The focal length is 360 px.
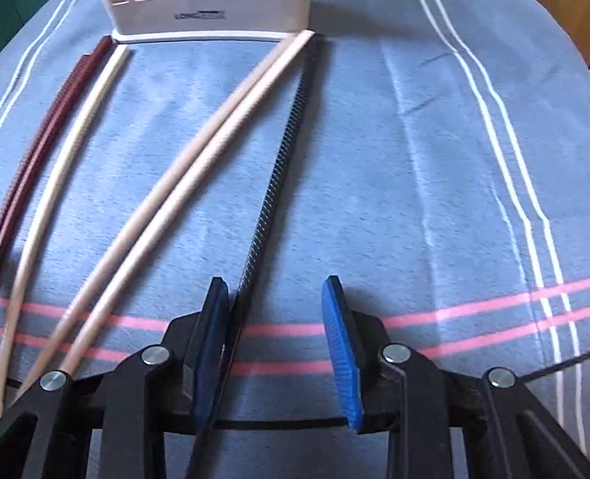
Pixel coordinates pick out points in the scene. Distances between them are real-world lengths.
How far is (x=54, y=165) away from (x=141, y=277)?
84mm

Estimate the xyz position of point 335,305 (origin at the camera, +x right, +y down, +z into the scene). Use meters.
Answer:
(0.012, 0.020, 0.107)

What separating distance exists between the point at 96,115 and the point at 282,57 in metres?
0.109

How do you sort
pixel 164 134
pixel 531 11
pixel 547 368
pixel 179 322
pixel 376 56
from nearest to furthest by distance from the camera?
1. pixel 179 322
2. pixel 547 368
3. pixel 164 134
4. pixel 376 56
5. pixel 531 11

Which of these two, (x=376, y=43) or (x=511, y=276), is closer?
(x=511, y=276)

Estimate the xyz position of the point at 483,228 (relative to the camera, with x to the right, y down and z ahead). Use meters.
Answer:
(0.085, -0.003, 0.145)

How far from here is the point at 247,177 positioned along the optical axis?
0.499ft

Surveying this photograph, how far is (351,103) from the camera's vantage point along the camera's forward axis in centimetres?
17.2

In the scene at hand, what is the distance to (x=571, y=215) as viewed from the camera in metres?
0.148

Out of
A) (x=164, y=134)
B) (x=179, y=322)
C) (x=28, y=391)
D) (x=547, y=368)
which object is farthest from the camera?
(x=164, y=134)

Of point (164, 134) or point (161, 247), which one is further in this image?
point (164, 134)

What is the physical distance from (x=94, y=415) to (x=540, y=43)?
34.4cm

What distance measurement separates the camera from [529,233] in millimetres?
143

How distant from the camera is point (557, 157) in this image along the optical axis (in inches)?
6.40

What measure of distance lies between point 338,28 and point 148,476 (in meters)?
0.239

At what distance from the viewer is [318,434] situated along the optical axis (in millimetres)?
110

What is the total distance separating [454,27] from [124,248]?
251mm

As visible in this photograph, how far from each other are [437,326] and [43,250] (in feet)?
0.559

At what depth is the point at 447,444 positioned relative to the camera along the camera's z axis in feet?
0.182

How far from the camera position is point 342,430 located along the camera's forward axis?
0.363 ft

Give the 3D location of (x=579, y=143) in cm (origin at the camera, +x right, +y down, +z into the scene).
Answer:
(18.5, -5.4, 16.8)

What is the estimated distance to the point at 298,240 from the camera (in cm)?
14.0
